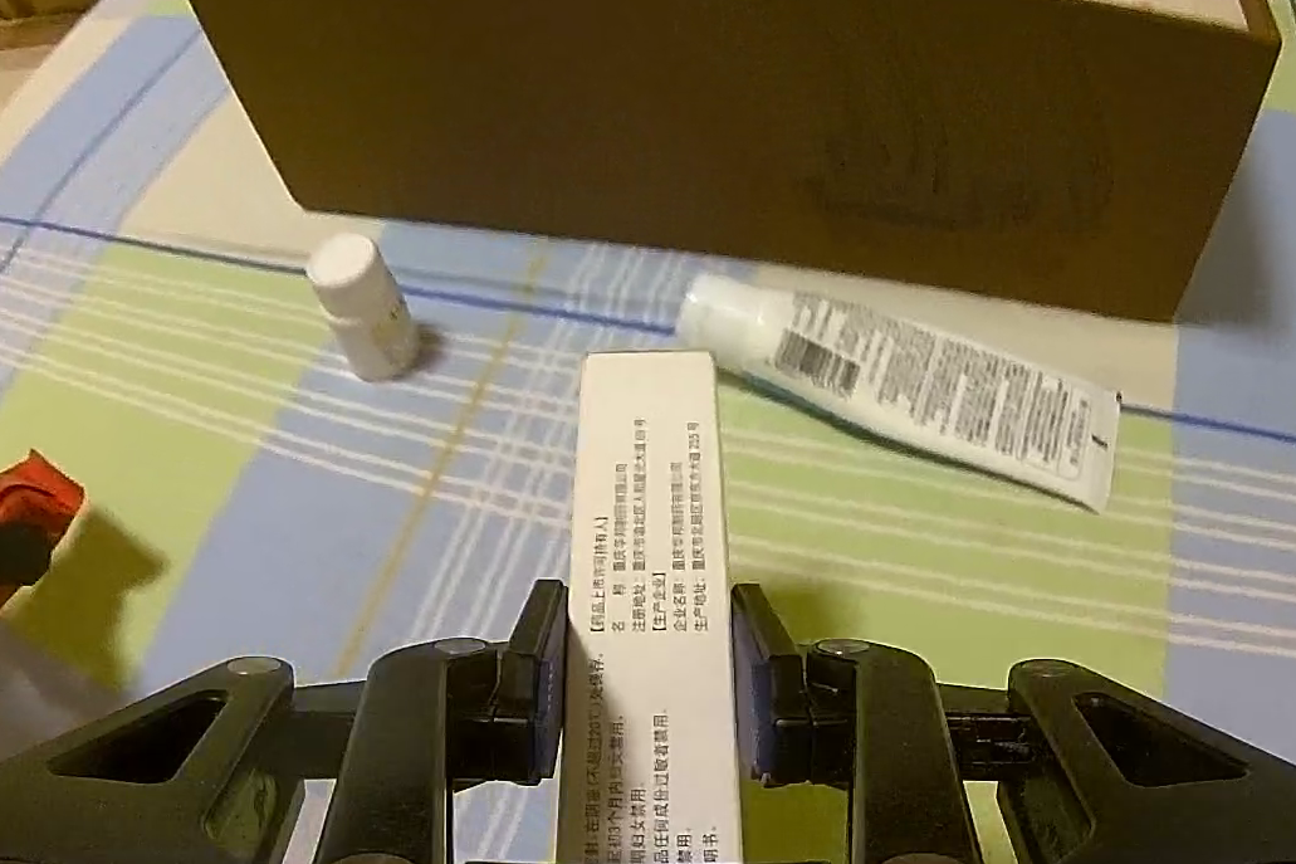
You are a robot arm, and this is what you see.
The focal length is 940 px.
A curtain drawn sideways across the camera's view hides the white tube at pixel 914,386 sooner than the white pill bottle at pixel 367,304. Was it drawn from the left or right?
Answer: Right
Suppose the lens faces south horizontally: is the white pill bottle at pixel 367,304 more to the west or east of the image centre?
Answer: East
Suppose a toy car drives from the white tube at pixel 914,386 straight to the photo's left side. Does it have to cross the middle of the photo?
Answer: Yes
